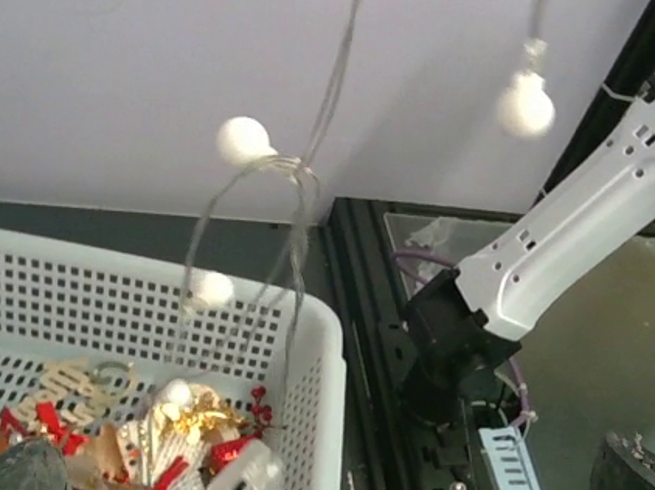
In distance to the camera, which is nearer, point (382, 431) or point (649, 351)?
point (382, 431)

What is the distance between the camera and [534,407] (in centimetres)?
61.0

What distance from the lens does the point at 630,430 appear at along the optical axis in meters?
0.615

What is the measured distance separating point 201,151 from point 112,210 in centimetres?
14.0

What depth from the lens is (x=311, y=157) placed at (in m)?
0.740

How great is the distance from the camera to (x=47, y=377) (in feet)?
1.644

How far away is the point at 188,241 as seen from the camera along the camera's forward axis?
0.680 m

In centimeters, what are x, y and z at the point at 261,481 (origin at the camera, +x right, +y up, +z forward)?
(-4.8, -17.4, 44.1)

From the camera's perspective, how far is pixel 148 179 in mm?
731

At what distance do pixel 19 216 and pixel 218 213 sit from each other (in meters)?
0.230

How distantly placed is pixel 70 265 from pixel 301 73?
0.325m

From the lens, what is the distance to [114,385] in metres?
0.518

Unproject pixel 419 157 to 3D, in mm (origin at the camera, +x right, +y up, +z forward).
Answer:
(116, 110, 772)

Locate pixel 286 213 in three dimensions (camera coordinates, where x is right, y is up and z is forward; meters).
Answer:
(-0.054, 0.041, 0.798)

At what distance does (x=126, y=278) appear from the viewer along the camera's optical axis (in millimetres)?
495

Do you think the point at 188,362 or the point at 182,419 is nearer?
the point at 182,419

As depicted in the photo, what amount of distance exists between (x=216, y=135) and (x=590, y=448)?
51.9 cm

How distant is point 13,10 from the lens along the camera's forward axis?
0.580m

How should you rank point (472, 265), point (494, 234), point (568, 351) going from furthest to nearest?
point (494, 234) → point (568, 351) → point (472, 265)

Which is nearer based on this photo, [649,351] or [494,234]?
[649,351]

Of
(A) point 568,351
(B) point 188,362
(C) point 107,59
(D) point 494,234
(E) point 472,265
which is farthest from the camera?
(D) point 494,234

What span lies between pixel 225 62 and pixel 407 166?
0.263 m

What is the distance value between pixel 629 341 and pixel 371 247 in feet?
1.073
